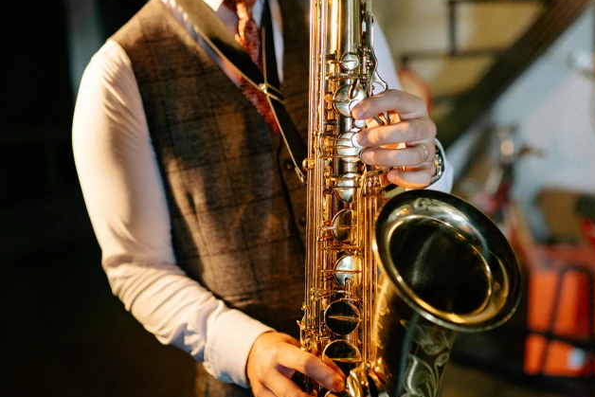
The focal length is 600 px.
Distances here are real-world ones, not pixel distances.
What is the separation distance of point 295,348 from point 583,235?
119 inches

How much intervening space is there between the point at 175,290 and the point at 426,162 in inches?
23.4

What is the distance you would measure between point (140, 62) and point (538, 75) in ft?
10.2

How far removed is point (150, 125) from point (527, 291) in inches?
101

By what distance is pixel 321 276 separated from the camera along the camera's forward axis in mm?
1257

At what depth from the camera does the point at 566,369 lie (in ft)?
10.5

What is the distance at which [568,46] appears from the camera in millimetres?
3493

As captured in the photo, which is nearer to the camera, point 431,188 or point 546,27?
point 431,188

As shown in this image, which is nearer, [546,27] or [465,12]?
[546,27]

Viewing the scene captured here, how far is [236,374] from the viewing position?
4.07 ft

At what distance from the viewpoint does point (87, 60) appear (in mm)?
6803

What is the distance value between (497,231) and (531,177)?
113 inches

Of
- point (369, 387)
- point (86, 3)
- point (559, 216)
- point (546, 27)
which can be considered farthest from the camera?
point (86, 3)

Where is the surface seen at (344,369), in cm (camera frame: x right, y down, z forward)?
(10, 36, 124)

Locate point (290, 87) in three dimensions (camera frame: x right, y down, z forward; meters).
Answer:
(-0.02, -0.26, 1.39)

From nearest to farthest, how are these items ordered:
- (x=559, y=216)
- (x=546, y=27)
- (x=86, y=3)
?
(x=546, y=27) → (x=559, y=216) → (x=86, y=3)

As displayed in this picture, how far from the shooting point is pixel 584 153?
354 cm

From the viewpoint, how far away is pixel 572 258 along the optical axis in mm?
3175

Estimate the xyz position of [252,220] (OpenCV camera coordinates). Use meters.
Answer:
(-0.10, 0.05, 1.33)

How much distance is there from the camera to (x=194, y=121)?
51.6 inches

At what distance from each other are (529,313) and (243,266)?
2360 mm

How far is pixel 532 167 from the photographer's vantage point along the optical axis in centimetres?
383

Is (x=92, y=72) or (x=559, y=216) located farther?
(x=559, y=216)
